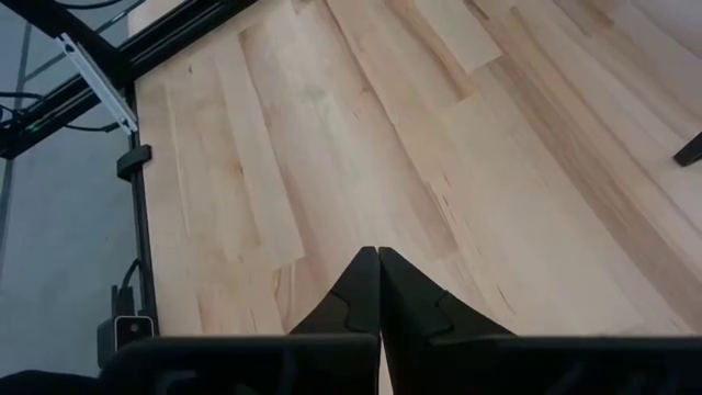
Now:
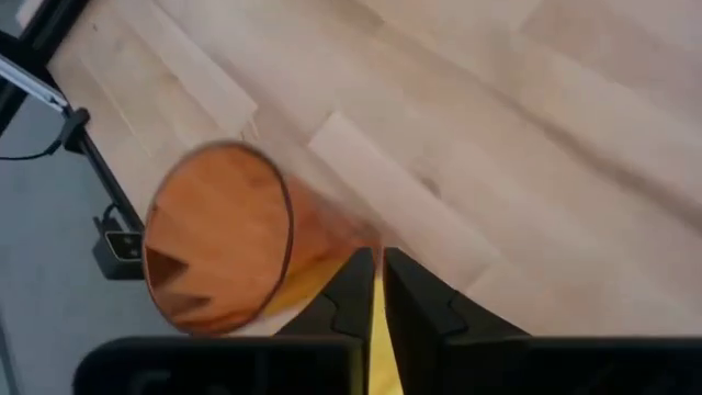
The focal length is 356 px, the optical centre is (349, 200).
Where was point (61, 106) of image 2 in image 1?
[131, 130]
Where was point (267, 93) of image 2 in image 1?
[317, 244]
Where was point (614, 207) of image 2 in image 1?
out of view
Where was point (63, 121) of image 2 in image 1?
[127, 147]
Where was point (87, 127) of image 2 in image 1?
[144, 166]
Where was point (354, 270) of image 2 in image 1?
on the gripper
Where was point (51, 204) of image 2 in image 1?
[83, 220]
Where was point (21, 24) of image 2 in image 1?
[129, 27]
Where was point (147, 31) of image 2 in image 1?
[234, 104]
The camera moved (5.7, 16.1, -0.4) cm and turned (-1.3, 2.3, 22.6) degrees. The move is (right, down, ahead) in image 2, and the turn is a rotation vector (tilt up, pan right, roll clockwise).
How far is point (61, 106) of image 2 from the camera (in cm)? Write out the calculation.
Match in image 1: (131, 130)
Lens distortion: small
Without the rotation = (131, 130) rotated by (1.3, -2.3, -22.6) degrees = (99, 215)
Parallax in y = 215 - 106 = 109 px
Pixels from centre = 215 - 200 = 15 px
Depth = (focal length * move down - pixels from centre * move ahead) / parallax = (356 * 16.1 - 15 * (-0.4)) / 109 = (5731.6 - (-6)) / 109 = 5737.6 / 109 = 52.6 cm
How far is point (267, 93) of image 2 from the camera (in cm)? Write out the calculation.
Match in image 1: (317, 244)
Lens distortion: small
Without the rotation = (317, 244) rotated by (1.3, -2.3, -22.6) degrees = (321, 248)
Parallax in y = 248 - 93 = 155 px
Pixels from centre = 248 - 200 = 48 px
Depth = (focal length * move down - pixels from centre * move ahead) / parallax = (356 * 16.1 - 48 * (-0.4)) / 155 = (5731.6 - (-19.2)) / 155 = 5750.8 / 155 = 37.1 cm
